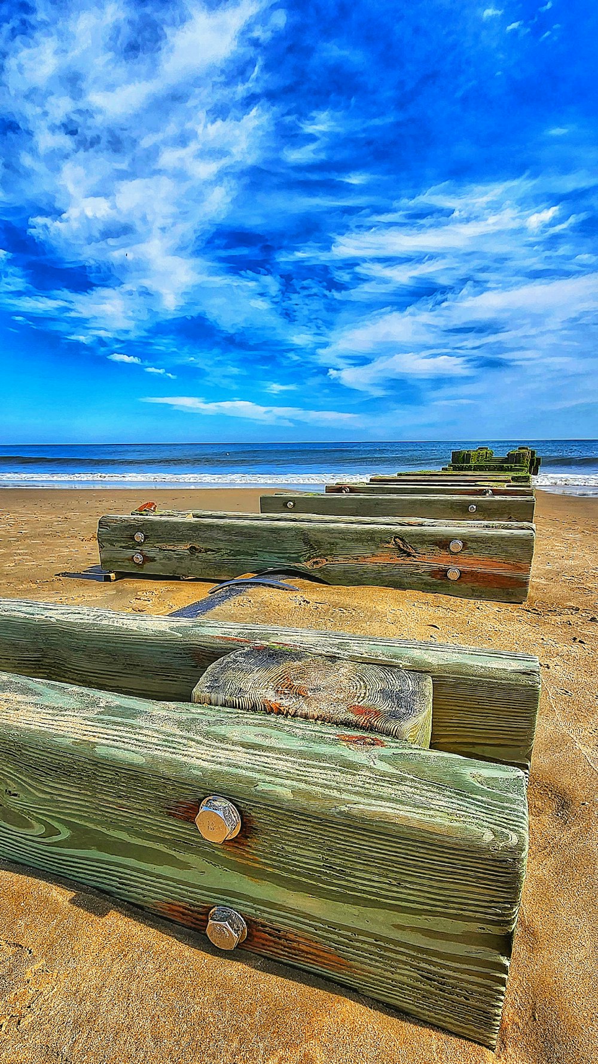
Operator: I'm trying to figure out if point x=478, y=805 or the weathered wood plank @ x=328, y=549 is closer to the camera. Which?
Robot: The nearer one is point x=478, y=805.
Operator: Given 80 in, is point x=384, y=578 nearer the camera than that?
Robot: No
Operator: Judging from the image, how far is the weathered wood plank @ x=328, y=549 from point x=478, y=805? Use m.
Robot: My estimate is 1.725 m.
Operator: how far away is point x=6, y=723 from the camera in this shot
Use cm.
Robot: About 120.7 cm.
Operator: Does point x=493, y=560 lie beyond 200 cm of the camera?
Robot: Yes
